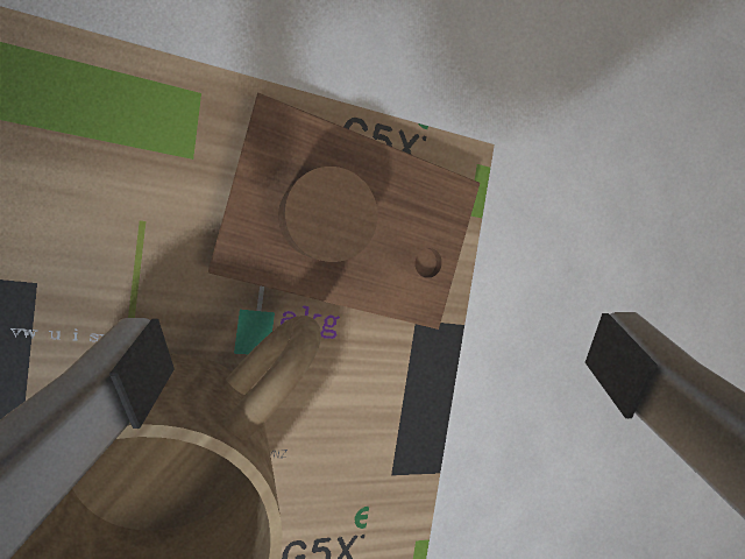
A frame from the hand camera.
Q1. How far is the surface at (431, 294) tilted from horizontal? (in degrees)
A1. 0

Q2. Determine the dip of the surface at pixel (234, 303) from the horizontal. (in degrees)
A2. 0

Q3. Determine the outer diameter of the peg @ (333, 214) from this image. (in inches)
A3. 1.3

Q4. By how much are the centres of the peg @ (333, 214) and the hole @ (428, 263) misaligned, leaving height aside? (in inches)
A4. 2.0

